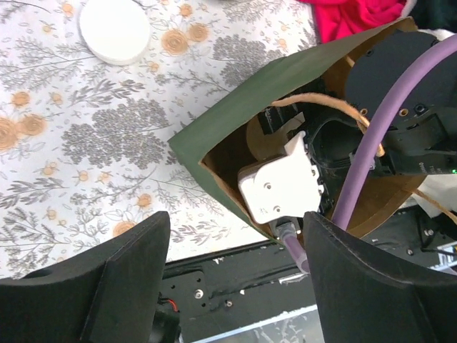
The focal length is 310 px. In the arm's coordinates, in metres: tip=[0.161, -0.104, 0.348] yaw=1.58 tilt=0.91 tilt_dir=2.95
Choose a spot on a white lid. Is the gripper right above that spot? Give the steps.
White lid: pixel (113, 21)
Going straight down, the gripper lands at: (186, 188)
Offset right in the image: about -0.105 m
Offset up in the image: about 0.239 m
Image right, in the arm's axes = (cos(yaw), sin(yaw)) = (cos(1.58), sin(1.58)) = (-0.009, 1.000)
Image up, in the arm's axes = (-sin(yaw), cos(yaw)) = (-1.000, -0.009)
Move = offset right * image right + offset up * image up = -0.105 * (-0.009, 1.000) + 0.239 * (-1.000, -0.009) = (-0.238, -0.107) m
Goal = tip + move = (0.161, -0.104) + (-0.238, -0.107) = (-0.077, -0.211) m
Distance to move = sqrt((-0.238)^2 + (-0.107)^2) = 0.261 m
Lined up (within 0.02 m)? 0.261 >= 0.02, so no
